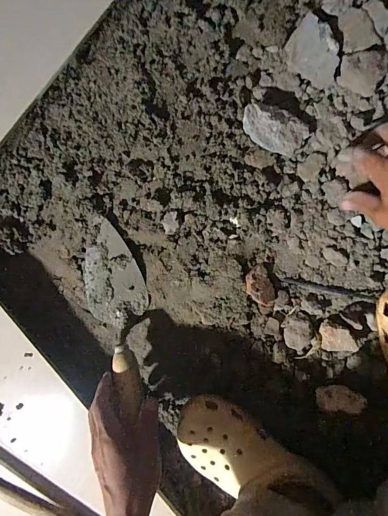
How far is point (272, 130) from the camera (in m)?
0.402
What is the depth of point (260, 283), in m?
0.431
